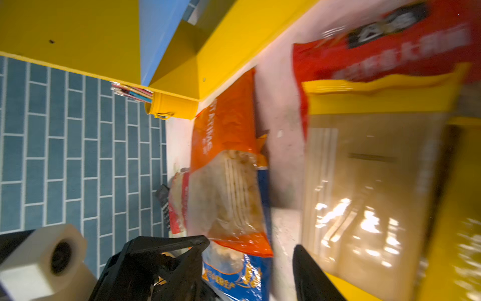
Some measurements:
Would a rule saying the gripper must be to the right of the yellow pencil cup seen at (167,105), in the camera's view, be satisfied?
yes
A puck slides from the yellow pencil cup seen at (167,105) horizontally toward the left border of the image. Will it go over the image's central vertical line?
no
